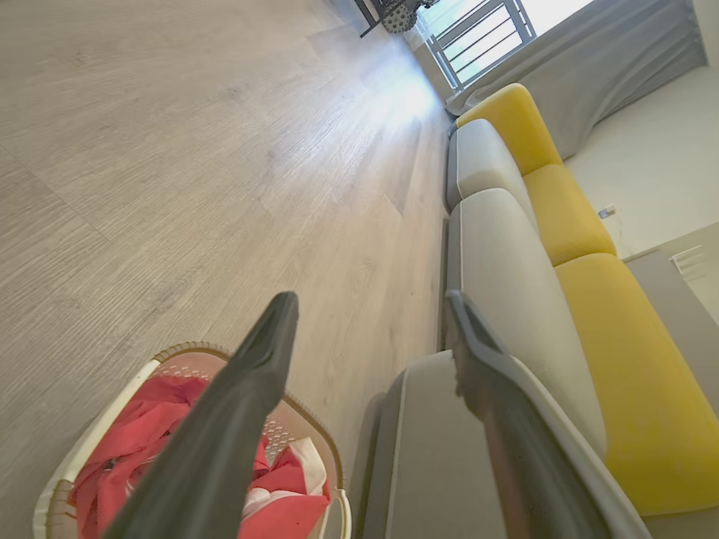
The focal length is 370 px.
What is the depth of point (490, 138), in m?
2.406
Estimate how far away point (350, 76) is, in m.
1.663
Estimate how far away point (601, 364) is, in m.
1.435
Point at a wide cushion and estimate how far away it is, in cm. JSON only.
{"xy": [670, 457], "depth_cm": 107.6}
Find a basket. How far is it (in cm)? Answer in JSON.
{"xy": [290, 421], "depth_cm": 48.4}
